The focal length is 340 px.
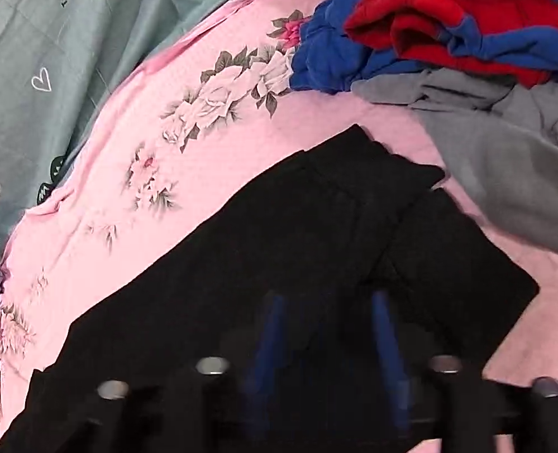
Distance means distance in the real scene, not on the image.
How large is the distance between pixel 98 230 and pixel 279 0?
0.427m

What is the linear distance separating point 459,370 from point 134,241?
0.359 meters

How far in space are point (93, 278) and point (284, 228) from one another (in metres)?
0.300

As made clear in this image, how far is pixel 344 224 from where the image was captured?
0.657 feet

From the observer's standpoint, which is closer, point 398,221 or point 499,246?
point 499,246

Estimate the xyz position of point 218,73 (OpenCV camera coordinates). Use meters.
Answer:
(-0.088, -0.204, 0.430)

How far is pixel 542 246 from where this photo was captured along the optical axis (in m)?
0.131

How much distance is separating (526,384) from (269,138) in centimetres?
27.4

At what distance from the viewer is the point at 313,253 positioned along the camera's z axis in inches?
8.08

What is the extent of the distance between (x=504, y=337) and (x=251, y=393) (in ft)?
0.377

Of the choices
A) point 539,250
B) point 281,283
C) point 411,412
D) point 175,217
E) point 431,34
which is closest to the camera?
point 411,412

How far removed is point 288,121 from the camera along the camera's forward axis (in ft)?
0.999

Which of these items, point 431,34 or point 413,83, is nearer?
point 431,34

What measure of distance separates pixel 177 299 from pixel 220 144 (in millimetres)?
169

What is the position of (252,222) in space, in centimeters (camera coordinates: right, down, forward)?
(-1.9, -0.3, 24.7)

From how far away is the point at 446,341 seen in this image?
135 mm

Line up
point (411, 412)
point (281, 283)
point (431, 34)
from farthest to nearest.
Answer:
point (281, 283) > point (431, 34) > point (411, 412)

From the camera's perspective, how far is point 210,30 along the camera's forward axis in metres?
0.514

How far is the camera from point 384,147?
225 mm

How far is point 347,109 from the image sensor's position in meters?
0.272

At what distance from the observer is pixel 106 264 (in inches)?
15.15

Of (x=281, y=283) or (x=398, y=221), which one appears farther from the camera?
(x=281, y=283)

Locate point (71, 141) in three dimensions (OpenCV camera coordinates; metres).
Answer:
(-0.431, -0.164, 0.596)
